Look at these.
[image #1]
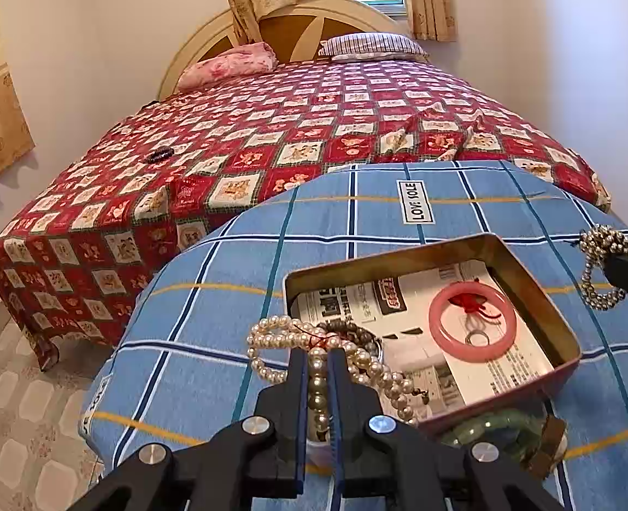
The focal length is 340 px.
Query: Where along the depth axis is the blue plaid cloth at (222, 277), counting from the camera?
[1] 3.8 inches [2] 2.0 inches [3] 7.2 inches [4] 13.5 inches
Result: 4
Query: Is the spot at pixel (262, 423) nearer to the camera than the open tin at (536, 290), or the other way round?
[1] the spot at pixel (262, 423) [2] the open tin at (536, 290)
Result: 1
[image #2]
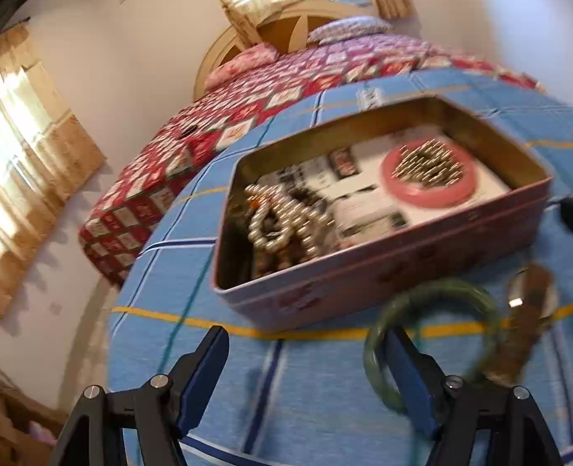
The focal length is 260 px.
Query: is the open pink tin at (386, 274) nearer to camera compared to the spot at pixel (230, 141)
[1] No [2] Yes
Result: 2
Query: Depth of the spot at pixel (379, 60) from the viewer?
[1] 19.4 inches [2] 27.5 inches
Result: 1
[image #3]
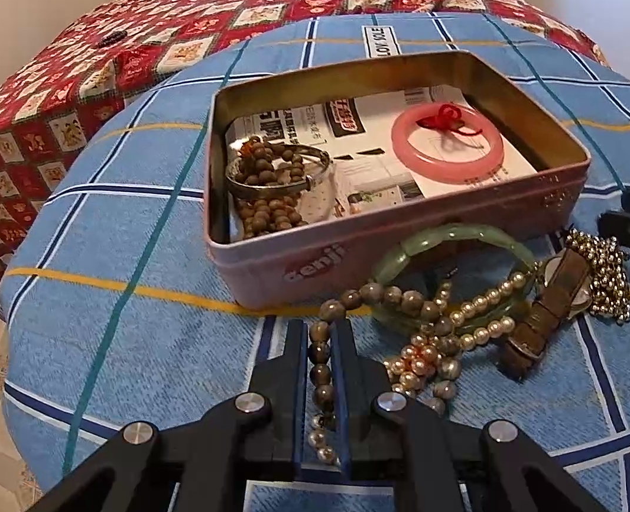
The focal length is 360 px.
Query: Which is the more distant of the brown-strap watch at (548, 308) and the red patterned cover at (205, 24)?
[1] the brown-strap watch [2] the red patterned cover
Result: 2
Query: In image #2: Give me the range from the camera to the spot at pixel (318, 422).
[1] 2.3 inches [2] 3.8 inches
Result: 2
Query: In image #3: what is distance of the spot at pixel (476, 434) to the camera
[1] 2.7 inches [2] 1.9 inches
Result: 1
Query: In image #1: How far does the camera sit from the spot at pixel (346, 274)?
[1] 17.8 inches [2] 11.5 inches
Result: 2
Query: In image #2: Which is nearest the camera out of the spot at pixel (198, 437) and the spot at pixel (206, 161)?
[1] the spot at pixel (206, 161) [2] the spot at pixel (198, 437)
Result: 2
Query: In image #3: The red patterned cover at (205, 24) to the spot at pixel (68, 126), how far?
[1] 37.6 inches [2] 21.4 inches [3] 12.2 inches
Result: 3
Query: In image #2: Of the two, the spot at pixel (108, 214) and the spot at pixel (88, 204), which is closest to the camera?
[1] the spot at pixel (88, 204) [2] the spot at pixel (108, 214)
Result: 2
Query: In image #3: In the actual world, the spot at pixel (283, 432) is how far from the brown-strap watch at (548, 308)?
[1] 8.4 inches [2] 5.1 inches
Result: 2
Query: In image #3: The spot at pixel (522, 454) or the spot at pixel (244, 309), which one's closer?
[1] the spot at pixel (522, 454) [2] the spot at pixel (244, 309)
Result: 1
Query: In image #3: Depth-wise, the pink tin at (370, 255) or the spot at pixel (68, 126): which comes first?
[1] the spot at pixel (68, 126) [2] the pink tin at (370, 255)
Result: 2
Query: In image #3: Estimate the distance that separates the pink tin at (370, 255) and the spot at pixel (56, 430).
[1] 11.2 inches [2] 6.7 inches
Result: 2
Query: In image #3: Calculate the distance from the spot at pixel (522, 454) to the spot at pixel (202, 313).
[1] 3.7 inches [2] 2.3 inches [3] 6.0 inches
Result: 3
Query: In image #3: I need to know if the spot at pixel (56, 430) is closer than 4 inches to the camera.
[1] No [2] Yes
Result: 1
